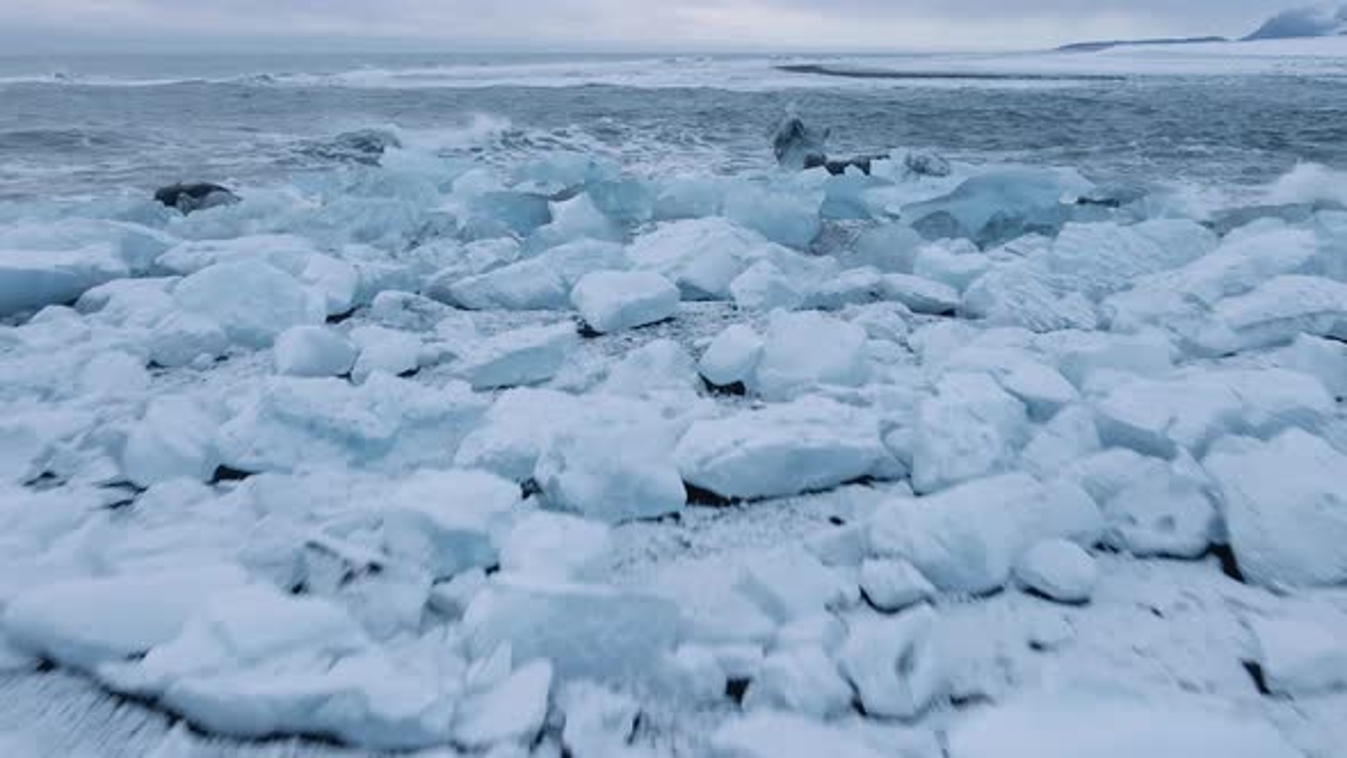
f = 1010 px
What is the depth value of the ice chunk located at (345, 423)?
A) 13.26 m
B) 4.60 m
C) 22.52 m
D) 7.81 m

B

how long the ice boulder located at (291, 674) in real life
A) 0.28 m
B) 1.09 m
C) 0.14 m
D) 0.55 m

B

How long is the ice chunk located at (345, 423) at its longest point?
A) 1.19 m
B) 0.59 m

A

